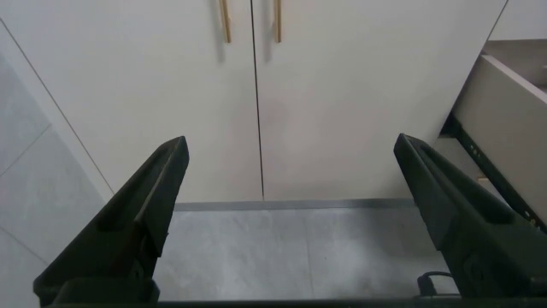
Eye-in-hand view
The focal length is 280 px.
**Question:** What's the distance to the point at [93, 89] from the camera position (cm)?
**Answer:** 50.9

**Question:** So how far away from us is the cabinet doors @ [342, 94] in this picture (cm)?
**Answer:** 53.0

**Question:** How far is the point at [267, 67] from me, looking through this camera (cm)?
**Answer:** 48.6

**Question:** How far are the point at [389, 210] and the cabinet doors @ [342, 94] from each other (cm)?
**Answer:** 48.9

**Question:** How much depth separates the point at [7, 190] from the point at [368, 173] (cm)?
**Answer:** 21.4

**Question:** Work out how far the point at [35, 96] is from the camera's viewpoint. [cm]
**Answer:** 52.3

